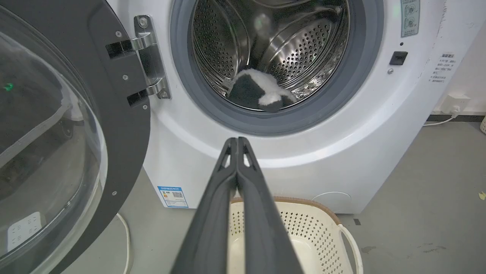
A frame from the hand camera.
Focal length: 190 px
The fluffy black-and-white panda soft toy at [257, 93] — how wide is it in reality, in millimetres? 172
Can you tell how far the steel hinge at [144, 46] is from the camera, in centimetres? 30.1
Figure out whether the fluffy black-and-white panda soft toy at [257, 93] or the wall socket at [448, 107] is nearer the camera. fluffy black-and-white panda soft toy
